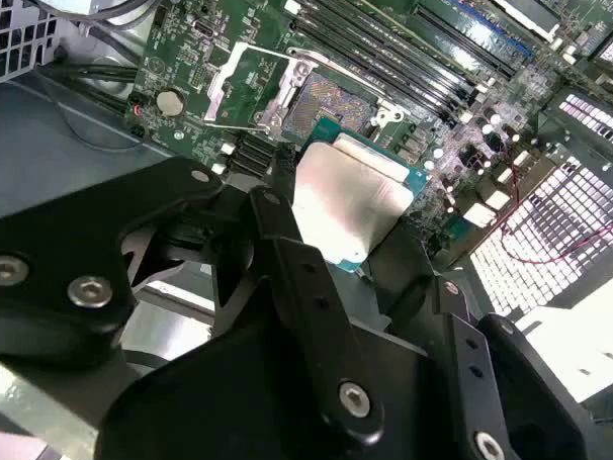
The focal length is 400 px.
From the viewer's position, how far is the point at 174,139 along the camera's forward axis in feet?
1.094

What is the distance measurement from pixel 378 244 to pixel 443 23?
7.80 inches

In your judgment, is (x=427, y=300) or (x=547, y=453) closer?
(x=547, y=453)

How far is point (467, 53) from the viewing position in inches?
11.19

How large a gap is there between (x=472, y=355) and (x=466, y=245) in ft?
0.950

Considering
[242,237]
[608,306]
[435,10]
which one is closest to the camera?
[242,237]

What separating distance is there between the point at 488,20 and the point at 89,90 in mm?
306

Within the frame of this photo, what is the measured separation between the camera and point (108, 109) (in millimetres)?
336

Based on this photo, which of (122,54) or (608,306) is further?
(122,54)

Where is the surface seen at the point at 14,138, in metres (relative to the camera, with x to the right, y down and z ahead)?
(-0.191, -0.060, 0.262)

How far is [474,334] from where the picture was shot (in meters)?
0.096

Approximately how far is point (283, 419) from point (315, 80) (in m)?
0.274

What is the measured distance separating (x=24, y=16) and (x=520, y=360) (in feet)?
1.062

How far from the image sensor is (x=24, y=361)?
0.189ft

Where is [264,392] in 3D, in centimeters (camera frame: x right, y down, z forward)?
(-0.7, 2.6, 6.4)

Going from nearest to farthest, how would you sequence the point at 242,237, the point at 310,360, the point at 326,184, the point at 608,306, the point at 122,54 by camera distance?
the point at 310,360
the point at 242,237
the point at 326,184
the point at 608,306
the point at 122,54

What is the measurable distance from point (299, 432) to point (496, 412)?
0.128ft

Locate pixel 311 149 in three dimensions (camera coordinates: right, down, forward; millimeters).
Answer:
(2, -27, 135)

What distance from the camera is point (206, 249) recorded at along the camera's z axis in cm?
10.5

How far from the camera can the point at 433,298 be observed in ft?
0.368

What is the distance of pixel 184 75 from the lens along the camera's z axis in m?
0.304

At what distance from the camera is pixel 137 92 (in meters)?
0.308

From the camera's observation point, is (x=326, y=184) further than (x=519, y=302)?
No
